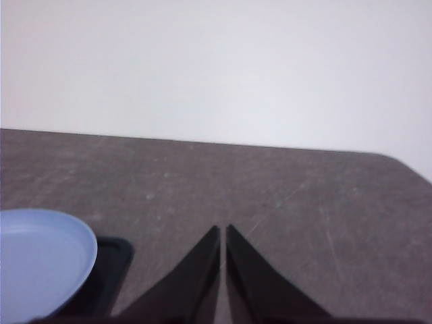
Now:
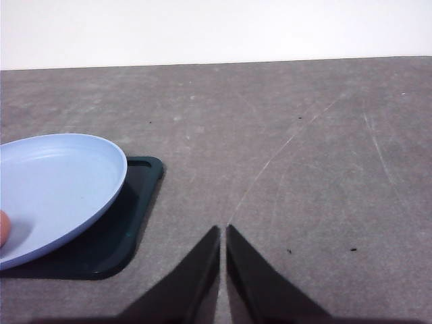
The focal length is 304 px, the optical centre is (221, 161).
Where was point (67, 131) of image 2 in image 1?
[37, 203]
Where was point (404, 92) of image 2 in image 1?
[355, 187]
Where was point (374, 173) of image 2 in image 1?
[327, 269]
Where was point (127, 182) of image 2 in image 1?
[95, 265]
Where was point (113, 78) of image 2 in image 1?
[91, 147]
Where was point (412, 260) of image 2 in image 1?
out of view
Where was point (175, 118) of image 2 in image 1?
[147, 196]
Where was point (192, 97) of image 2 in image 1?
[165, 175]
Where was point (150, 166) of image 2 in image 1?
[118, 248]
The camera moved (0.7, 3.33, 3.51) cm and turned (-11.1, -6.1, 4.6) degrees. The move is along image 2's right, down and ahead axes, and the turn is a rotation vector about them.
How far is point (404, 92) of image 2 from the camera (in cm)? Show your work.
Match in image 1: (355, 187)
Lens distortion: small
Corrected for the turn = (355, 187) rotated by (11.1, 6.1, -4.6) degrees = (396, 115)
Parallax in y = 115 − 92 = 23 px
Pixels from centre = 115 − 161 = -46 px
Depth = (focal length × move down − pixels from centre × move ahead) ÷ parallax = (304 × 3.33 − (-46) × 3.51) ÷ 23 = (1012.32 − (-161.46)) ÷ 23 = 1173.78 ÷ 23 = 51.0 cm
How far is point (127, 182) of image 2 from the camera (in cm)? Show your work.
Match in image 1: (95, 265)
Lens distortion: small
Corrected for the turn = (95, 265) rotated by (11.1, 6.1, -4.6) degrees = (142, 208)
Parallax in y = 208 − 182 = 26 px
Pixels from centre = 208 − 161 = 47 px
Depth = (focal length × move down − pixels from centre × move ahead) ÷ parallax = (304 × 3.33 − 47 × 3.51) ÷ 26 = (1012.32 − 164.97) ÷ 26 = 847.35 ÷ 26 = 32.6 cm
